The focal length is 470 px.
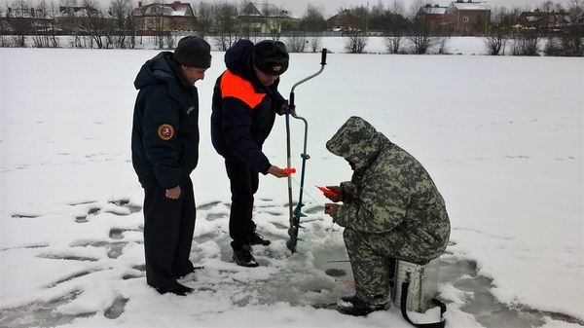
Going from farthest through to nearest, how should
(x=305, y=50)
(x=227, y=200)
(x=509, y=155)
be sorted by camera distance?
(x=305, y=50) → (x=509, y=155) → (x=227, y=200)

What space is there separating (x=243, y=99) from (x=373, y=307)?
5.59ft

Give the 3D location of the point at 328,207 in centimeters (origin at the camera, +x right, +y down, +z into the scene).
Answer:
(24, 29, 311)

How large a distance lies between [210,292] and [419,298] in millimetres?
1496

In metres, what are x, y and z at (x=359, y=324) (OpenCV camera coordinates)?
(0.44, 1.06, 3.08)

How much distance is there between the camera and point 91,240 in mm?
4250

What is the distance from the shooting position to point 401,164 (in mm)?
2809

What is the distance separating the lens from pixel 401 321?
3.09 meters

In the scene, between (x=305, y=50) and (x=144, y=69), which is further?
(x=305, y=50)

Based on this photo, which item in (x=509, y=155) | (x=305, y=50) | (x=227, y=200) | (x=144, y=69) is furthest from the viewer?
(x=305, y=50)

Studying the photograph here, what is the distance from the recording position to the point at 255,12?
257 ft

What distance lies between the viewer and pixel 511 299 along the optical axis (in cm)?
343

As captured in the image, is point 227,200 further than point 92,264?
Yes

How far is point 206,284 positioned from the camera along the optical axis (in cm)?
359

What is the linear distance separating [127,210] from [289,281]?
222 centimetres

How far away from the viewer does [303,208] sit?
5.17m

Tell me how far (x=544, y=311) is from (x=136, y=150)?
119 inches

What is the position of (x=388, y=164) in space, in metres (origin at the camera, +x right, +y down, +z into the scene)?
(0.58, 0.00, 2.81)

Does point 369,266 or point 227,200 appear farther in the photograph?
point 227,200

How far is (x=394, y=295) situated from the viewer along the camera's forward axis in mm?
3236

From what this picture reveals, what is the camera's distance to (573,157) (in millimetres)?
7527

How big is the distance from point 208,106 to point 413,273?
9966mm

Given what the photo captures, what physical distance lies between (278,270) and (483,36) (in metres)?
69.7
